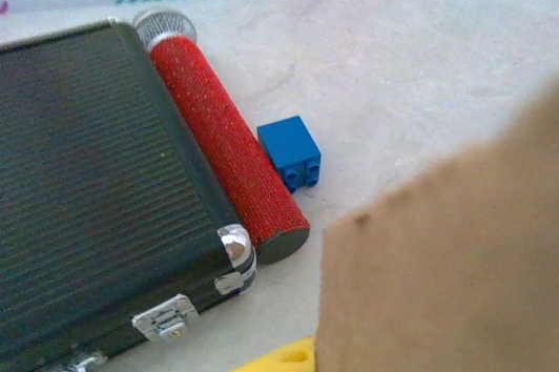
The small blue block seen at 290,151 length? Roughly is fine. approximately 0.05 metres
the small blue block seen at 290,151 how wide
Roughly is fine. approximately 0.03 metres
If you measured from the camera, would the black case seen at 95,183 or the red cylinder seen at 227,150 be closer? the black case
